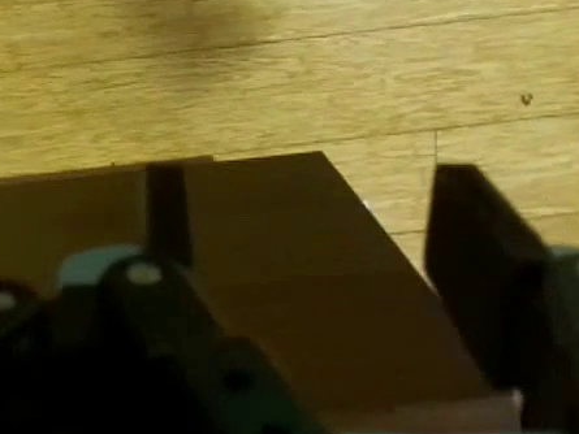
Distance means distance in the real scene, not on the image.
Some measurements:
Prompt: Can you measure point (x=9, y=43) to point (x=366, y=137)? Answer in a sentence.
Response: A string stretched from point (x=9, y=43) to point (x=366, y=137) would measure 1.6 feet.

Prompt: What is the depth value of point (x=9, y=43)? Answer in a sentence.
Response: The z-distance from the camera to point (x=9, y=43) is 3.7 feet.

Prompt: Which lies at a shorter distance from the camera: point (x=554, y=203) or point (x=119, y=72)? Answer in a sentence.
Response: Of point (x=554, y=203) and point (x=119, y=72), the camera is closer to point (x=119, y=72).

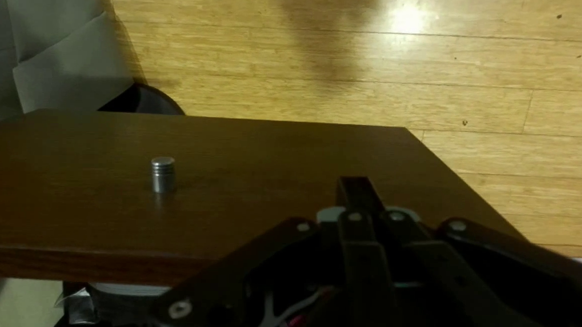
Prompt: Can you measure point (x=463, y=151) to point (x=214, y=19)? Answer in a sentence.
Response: A string stretched from point (x=463, y=151) to point (x=214, y=19) would measure 2.8 feet.

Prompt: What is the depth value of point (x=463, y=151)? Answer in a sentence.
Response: The z-distance from the camera to point (x=463, y=151) is 3.8 feet.

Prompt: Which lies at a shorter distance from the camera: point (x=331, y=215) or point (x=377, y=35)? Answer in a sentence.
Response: Of point (x=331, y=215) and point (x=377, y=35), the camera is closer to point (x=331, y=215).

